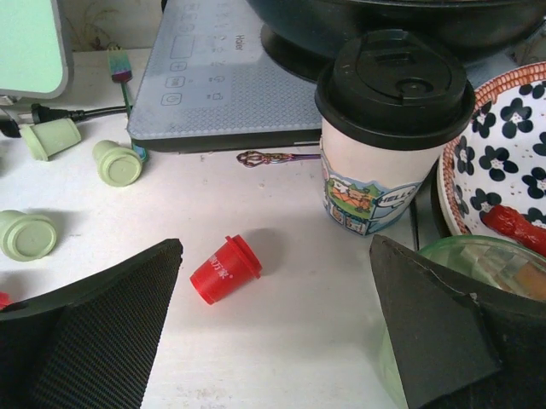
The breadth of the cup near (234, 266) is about 1.1 in.
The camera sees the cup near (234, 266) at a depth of 8.6 in.
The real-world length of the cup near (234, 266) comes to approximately 1.7 in.
